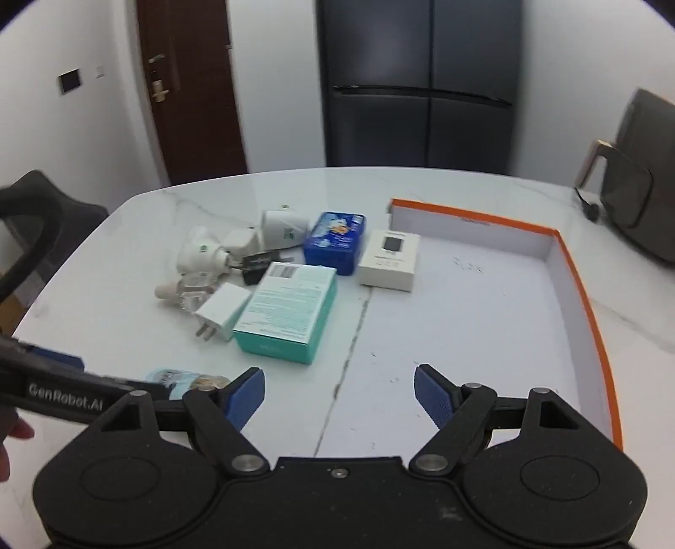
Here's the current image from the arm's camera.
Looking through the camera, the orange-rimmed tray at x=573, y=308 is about 26.8 centimeters away.
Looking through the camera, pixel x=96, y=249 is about 45.9 centimeters away.
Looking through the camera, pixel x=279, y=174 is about 59.9 centimeters away.
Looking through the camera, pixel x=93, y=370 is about 26.8 centimeters away.
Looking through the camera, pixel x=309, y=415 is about 23.9 centimeters away.
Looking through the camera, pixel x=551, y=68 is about 76.7 centimeters away.
